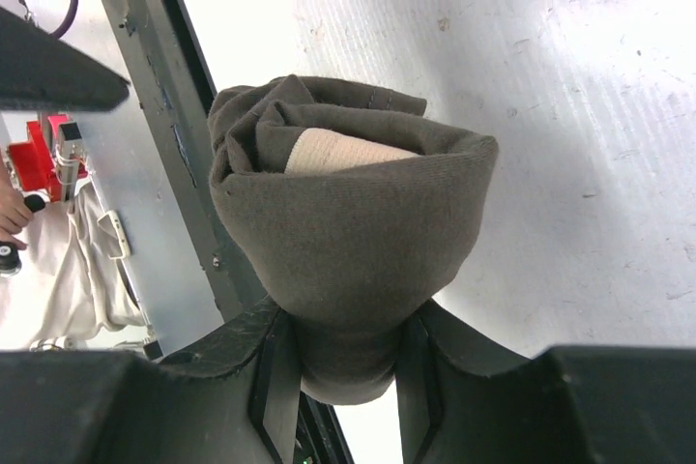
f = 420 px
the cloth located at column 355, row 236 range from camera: 8.3 cm
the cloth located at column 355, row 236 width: 5.5 cm
